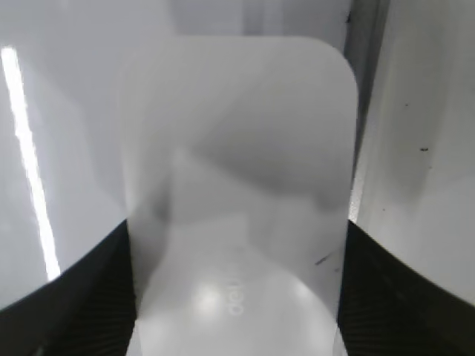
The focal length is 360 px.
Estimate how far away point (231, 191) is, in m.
0.10
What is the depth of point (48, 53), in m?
0.17
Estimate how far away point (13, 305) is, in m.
0.07
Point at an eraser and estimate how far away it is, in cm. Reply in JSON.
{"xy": [237, 170], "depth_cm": 9.7}
